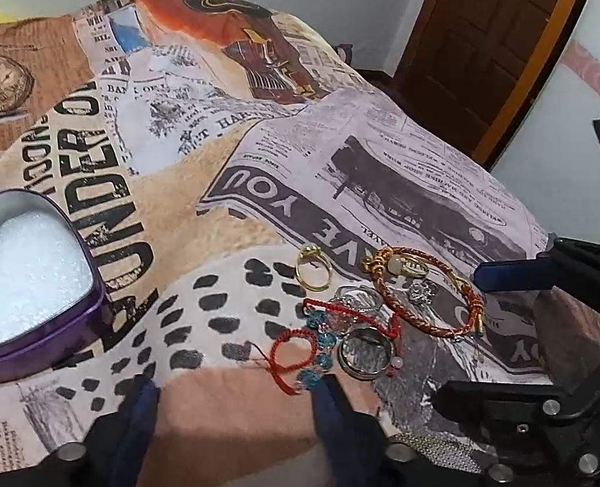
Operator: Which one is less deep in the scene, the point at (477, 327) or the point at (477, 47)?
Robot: The point at (477, 327), I think.
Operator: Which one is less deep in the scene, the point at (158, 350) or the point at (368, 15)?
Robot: The point at (158, 350), I think.
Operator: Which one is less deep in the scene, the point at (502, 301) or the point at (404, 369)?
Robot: The point at (404, 369), I think.
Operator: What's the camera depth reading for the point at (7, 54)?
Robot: Maybe 34.1 centimetres.
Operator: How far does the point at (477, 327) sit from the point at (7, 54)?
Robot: I get 62.8 centimetres.
